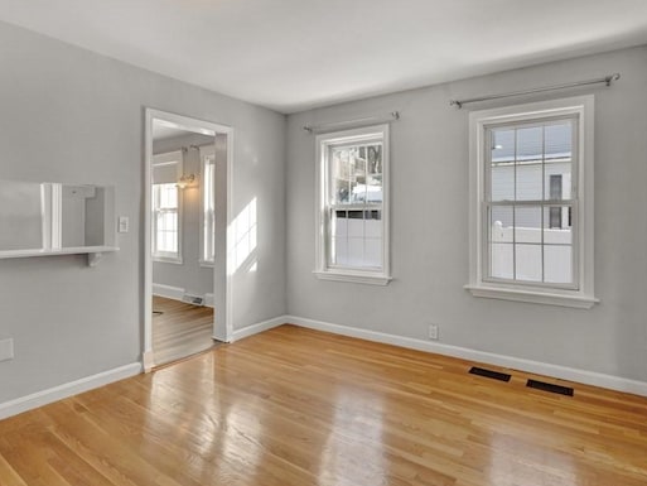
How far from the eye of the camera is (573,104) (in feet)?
10.8

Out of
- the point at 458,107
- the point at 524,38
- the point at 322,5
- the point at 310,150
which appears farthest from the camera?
the point at 310,150

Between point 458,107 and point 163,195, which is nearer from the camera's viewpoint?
point 458,107

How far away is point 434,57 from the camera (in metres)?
3.31

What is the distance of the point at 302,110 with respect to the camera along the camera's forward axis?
483cm

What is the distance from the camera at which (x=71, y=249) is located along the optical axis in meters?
2.92

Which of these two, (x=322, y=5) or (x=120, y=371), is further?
(x=120, y=371)

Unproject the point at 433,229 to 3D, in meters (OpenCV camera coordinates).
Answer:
(1.03, -0.13, 3.98)

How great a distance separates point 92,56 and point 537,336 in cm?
412

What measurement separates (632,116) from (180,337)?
4.47 m

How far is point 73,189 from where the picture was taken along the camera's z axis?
309 centimetres

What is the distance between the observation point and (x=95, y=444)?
2.34m

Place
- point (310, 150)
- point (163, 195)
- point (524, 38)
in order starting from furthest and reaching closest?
point (163, 195)
point (310, 150)
point (524, 38)

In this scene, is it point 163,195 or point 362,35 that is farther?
point 163,195

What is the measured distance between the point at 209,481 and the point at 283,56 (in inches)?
114

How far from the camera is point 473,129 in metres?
3.71

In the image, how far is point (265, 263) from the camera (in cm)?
484

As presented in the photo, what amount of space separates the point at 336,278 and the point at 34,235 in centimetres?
281

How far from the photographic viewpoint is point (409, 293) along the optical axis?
4157 mm

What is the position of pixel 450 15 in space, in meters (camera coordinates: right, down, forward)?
(0.79, -1.41, 2.65)

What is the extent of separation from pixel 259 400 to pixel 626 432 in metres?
2.31

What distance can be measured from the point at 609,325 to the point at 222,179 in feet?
12.0

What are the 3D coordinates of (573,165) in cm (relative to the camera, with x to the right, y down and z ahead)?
(197, -61, 335)
